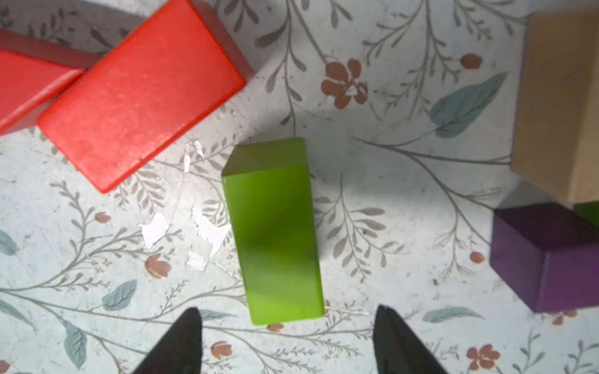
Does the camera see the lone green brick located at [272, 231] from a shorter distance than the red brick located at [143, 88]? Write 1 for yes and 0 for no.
0
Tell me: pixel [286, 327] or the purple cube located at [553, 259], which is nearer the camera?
purple cube located at [553, 259]
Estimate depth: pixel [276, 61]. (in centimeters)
11.1
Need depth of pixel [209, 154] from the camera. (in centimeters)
12.4
